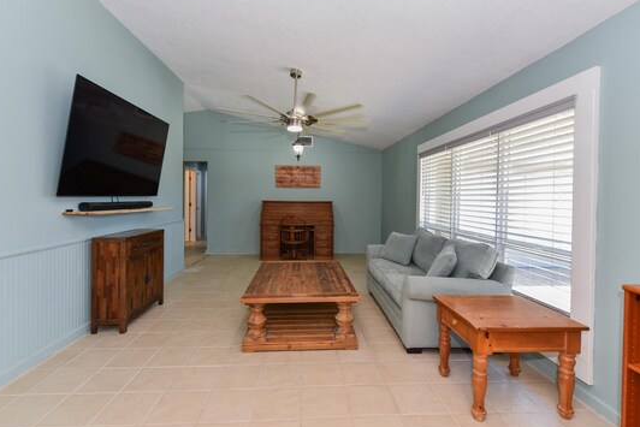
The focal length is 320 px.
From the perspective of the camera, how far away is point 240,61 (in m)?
3.72

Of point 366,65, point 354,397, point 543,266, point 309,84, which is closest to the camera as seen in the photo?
point 354,397

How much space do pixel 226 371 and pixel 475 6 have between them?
9.94 feet

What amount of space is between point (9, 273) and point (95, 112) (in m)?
1.35

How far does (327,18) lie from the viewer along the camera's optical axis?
2.45 meters

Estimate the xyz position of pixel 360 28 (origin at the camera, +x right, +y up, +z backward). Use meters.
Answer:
(0.33, 1.50, -2.49)

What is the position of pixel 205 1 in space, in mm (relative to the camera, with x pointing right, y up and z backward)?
(-970, 1788, -2564)

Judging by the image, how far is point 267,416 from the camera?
189cm

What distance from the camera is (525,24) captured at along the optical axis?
6.68 ft

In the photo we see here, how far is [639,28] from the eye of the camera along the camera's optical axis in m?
1.69

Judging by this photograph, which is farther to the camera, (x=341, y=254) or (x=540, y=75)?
(x=341, y=254)

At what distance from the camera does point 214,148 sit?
22.7 feet

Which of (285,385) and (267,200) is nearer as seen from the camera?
(285,385)

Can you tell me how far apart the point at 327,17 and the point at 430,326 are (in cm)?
263

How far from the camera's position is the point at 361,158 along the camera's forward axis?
7.27 meters

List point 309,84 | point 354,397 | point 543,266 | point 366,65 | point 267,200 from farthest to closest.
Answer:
point 267,200
point 309,84
point 366,65
point 543,266
point 354,397

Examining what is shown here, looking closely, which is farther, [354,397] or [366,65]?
[366,65]

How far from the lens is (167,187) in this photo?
4.50 meters

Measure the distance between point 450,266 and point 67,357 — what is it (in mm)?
3214

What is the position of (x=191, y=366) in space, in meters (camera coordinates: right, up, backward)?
(-0.98, -1.16, -2.44)

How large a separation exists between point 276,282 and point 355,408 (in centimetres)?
141

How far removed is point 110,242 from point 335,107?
3536 mm

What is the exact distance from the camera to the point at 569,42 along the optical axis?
2.12m
